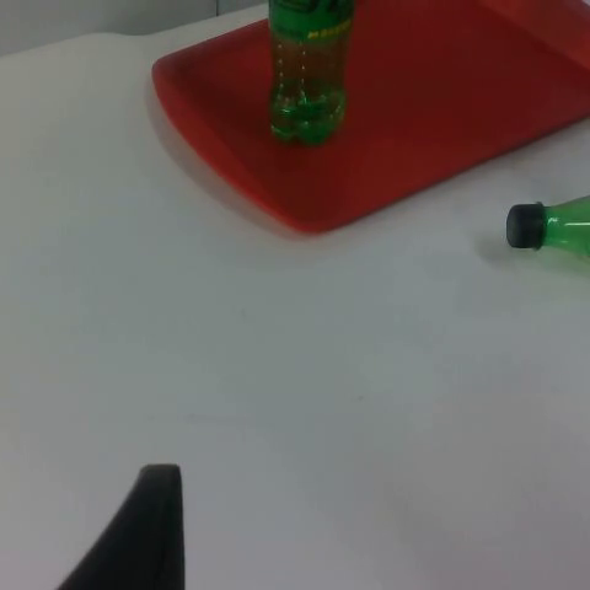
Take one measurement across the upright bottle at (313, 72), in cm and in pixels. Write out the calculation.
Actual span ~ 5.3 cm
Opposite edges: (274, 72), (344, 72)
Span in pixels = 344 - 274 = 70 px
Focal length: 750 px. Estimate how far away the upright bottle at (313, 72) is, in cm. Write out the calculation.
Distance = focal length * actual span / span in pixels = 750 * 5.3 / 70 = 56.8 cm
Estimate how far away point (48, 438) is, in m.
0.455
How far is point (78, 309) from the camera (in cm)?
51.8
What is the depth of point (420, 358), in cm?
47.8
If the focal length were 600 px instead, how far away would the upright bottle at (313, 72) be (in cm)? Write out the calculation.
Distance = focal length * actual span / span in pixels = 600 * 5.3 / 70 = 45.4 cm
